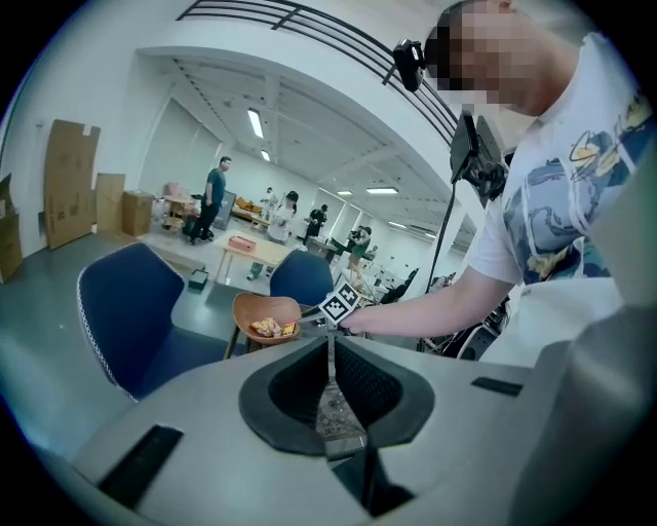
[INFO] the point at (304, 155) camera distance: 4.06 m
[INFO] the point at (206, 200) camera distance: 2.29 m
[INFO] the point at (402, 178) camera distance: 3.03 m
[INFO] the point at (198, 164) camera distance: 3.29 m
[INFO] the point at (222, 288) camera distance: 1.51 m
